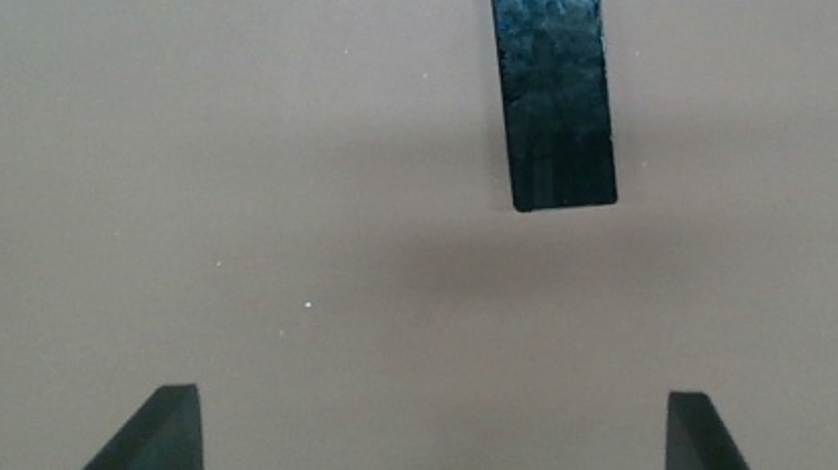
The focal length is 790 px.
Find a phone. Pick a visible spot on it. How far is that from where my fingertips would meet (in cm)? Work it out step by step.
Where the fingertips would meet: at (441, 409), depth ≈ 16.4 cm
Phone: at (544, 17), depth ≈ 52.4 cm
Forward = object depth - fingertip depth = 52.4 - 16.4 = 36.0 cm
Right of the fingertips ≈ 4.4 cm
Down from the fingertips ≈ -12.9 cm
Distance = √(forward² + right² + down²) = √(36.0² + 4.4² + (-12.9)²) = 38.5 cm
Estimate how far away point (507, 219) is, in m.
0.552
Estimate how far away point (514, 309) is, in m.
0.562
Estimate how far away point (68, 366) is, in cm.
56.7
